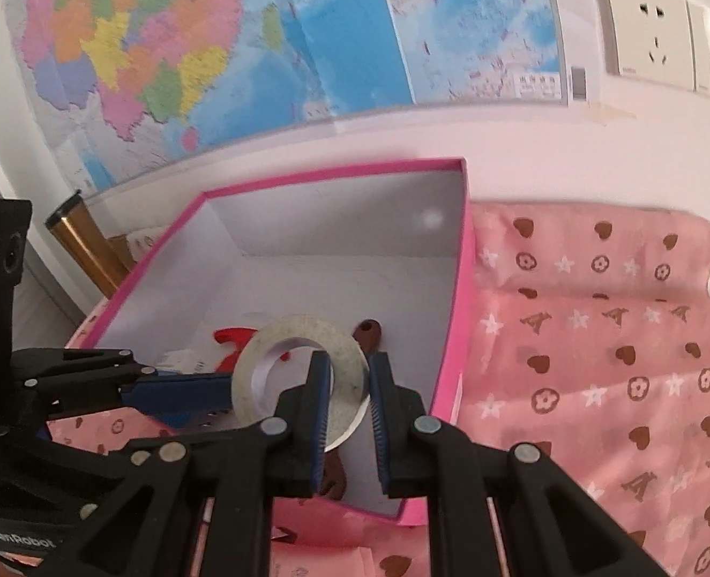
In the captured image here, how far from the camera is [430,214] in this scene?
0.914 ft

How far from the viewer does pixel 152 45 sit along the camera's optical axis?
0.250 metres

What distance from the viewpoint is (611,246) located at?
0.766ft

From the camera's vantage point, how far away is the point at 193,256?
0.342 meters

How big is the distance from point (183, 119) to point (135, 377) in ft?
1.096

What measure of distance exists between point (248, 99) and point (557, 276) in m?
0.349

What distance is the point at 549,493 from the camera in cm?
5.3

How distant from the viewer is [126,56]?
0.265 meters

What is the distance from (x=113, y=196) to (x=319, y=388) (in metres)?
0.636

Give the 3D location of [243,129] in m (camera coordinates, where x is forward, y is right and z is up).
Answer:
(0.314, -0.121, 0.172)

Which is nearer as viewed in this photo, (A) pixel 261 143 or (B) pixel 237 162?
(A) pixel 261 143

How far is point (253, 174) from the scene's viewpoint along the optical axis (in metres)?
0.357

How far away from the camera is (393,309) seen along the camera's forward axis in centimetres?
28.8

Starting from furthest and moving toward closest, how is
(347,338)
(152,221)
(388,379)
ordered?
(152,221), (347,338), (388,379)

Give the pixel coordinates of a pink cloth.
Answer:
(603, 351)

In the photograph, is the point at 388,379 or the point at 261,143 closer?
the point at 388,379

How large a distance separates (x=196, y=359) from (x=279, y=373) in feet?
0.244

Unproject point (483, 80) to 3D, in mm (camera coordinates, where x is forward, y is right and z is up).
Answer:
(208, 103, 163)
